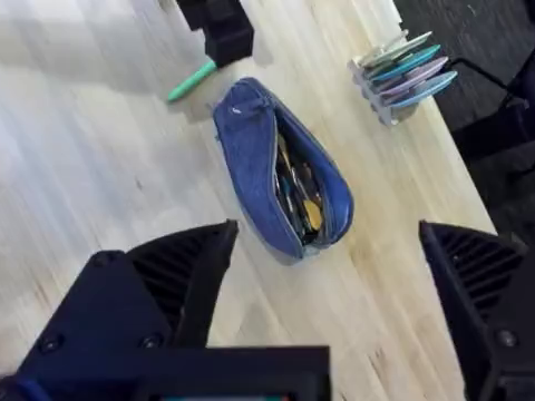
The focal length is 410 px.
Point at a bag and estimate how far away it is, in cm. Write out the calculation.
Position in the image: (287, 177)
Opposite edges: (229, 89), (326, 246)
Apparent size = √((326 - 229)² + (246 - 89)²) = 185 px
True size ≈ 23.1 cm
Depth = focal length · true size / apparent size = 410 · 23.1 / 185 = 51.2 cm
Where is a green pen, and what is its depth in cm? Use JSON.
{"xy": [192, 81], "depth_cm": 50.9}
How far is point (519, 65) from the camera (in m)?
2.553
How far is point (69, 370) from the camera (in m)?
0.099
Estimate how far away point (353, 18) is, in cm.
68.7
